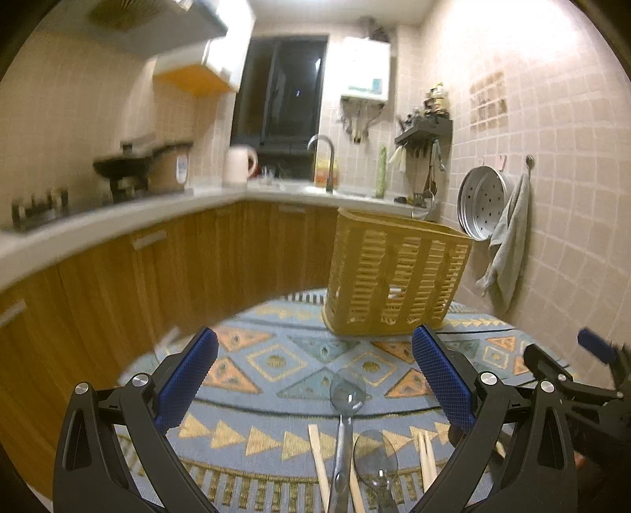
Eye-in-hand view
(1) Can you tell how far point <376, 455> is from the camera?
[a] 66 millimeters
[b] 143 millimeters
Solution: b
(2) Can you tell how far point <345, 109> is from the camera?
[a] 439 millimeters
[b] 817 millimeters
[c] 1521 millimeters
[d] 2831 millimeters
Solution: c
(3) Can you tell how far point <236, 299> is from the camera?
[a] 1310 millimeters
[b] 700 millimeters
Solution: a
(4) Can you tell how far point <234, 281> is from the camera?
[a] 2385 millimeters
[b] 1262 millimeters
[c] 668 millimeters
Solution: b
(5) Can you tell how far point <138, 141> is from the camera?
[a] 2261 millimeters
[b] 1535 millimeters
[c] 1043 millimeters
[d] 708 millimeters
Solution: d
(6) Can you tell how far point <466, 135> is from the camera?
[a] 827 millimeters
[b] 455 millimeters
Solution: a
